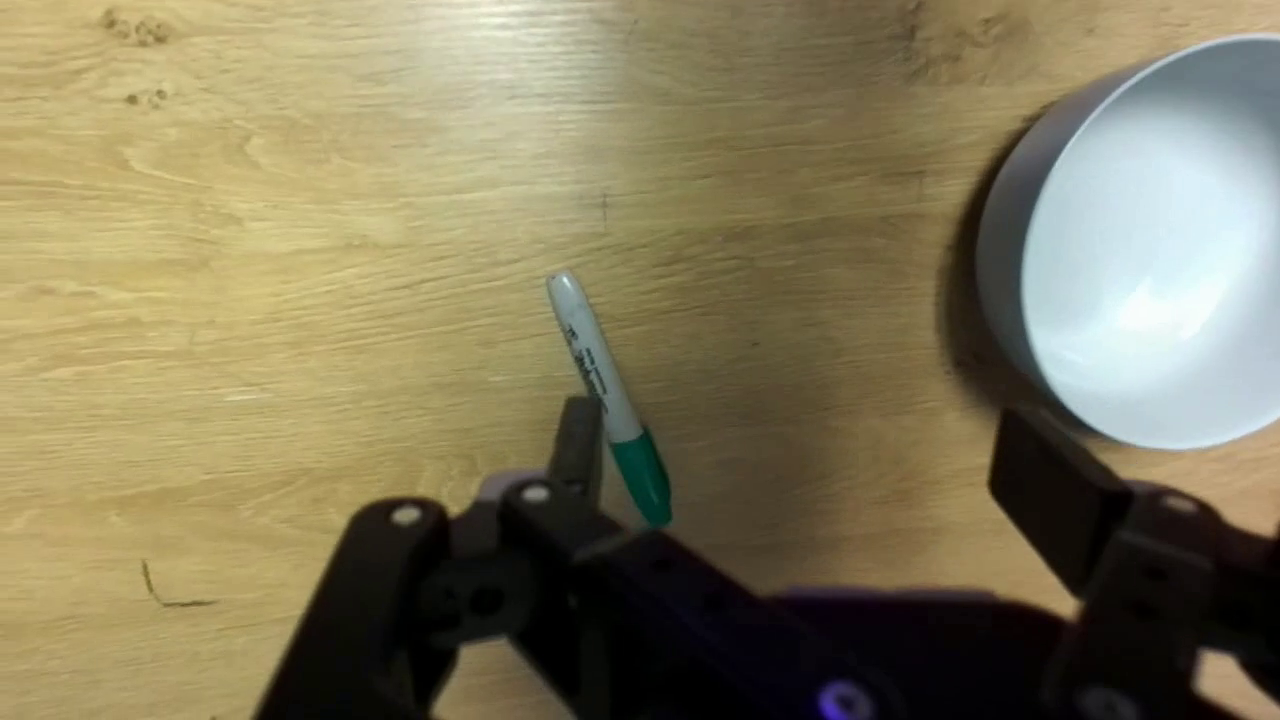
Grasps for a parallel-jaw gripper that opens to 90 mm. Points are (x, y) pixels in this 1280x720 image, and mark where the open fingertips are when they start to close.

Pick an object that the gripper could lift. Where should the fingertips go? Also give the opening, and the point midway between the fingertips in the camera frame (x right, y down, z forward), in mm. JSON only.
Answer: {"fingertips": [[586, 407], [647, 383]], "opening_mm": 33, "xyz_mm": [-14, 16, 368]}

